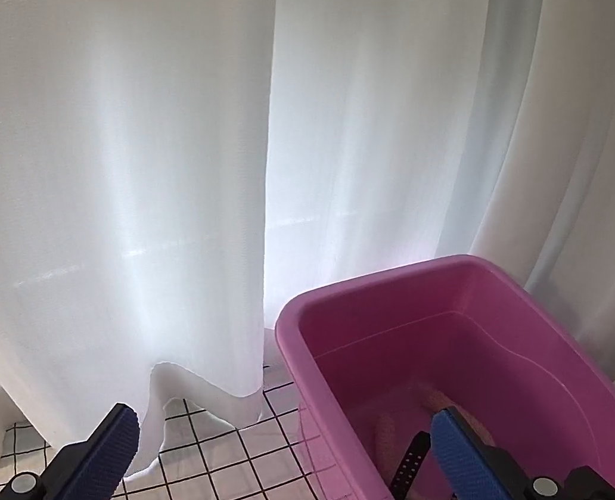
Question: Seen from the camera, which is farther off, the spot at pixel (326,374) or the spot at pixel (415,408)?
Answer: The spot at pixel (415,408)

Question: Distance of the spot at pixel (406,425) from the lens? A rough figure will do.
Answer: 38 cm

Question: How far away from the viewer does the spot at pixel (534,426) sit? A rough figure will do.
Answer: 30 cm

Question: From this vantage point, how far off is the spot at pixel (4,364)? A rough figure will do.
Answer: 18 cm

Question: Compute the depth of the spot at pixel (170,440) in camera coordinates. A rough figure will do.
Answer: 34 cm

Question: How far from the camera would you say the spot at pixel (245,132) is? A rough figure will do.
Answer: 20 cm

